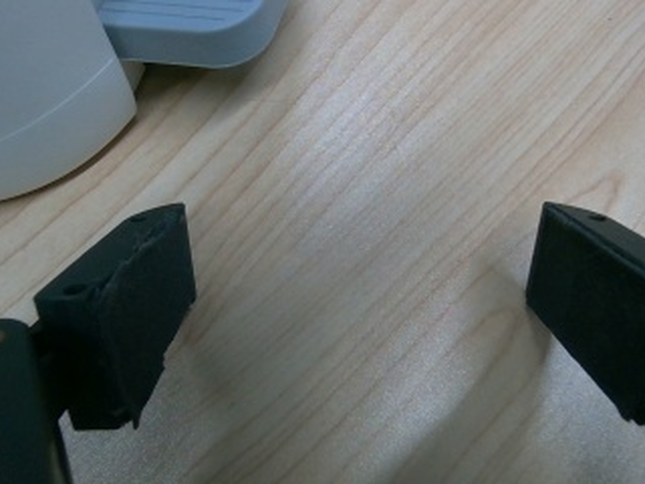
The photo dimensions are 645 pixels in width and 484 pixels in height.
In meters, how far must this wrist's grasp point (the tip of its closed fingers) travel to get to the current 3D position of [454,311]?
0.03

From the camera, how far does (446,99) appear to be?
0.13 metres

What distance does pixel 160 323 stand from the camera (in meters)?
0.08

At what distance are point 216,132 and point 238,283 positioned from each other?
0.148 ft

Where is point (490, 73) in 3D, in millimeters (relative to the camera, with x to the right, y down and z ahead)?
(51, -51, 130)

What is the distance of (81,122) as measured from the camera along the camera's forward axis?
0.10 meters

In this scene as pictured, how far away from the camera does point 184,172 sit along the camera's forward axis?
116 mm

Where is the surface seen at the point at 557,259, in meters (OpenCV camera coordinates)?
(0.043, 0.003, 0.079)

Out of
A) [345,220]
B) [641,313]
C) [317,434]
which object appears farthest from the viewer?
[345,220]

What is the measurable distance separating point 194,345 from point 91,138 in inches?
2.27

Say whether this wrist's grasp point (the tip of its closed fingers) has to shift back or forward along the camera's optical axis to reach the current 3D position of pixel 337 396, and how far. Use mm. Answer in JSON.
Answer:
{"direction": "back", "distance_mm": 19}

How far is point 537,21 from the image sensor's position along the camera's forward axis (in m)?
0.14

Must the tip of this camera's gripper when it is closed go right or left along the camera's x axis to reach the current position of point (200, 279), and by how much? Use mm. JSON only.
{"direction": "left", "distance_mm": 41}

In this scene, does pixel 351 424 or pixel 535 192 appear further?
pixel 535 192

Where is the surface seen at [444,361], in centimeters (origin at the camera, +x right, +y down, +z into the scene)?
(2.7, 2.6, 9.5)

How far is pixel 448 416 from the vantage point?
9.1cm

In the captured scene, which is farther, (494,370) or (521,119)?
(521,119)

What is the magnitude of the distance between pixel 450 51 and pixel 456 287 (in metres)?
0.08

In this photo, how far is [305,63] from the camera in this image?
0.13 meters

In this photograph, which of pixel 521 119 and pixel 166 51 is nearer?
pixel 166 51

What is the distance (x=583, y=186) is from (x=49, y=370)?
0.406 ft

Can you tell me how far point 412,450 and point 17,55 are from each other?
0.358ft

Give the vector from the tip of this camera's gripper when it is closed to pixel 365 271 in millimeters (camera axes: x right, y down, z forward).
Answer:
(-2, 5, -7)

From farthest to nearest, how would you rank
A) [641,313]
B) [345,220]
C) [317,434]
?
1. [345,220]
2. [317,434]
3. [641,313]

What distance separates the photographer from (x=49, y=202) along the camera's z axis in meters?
0.11

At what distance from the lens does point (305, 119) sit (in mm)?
123

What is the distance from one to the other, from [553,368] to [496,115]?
2.76 inches
